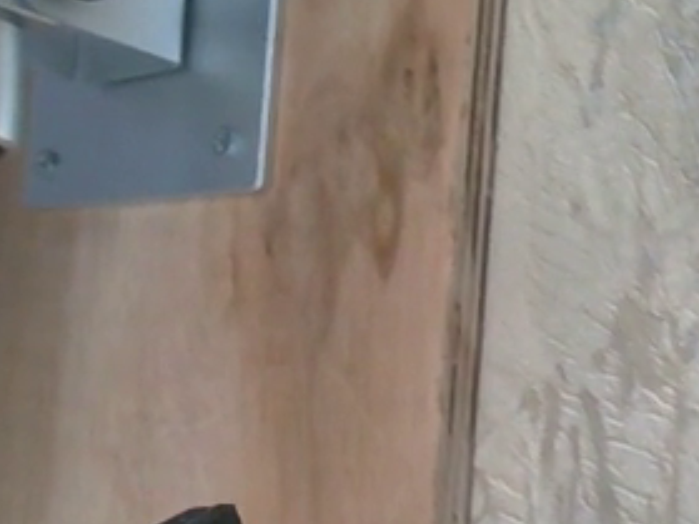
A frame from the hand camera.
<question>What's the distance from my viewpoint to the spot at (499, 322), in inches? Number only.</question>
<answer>9.5</answer>
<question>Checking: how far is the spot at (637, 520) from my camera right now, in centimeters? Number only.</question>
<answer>21.0</answer>
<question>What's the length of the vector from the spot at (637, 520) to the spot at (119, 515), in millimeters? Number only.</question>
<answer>150</answer>
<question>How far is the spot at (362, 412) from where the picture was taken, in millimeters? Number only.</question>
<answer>249</answer>
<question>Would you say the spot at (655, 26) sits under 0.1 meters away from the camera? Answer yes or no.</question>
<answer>No.</answer>
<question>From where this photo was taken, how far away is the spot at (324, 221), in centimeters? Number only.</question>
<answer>26.4</answer>
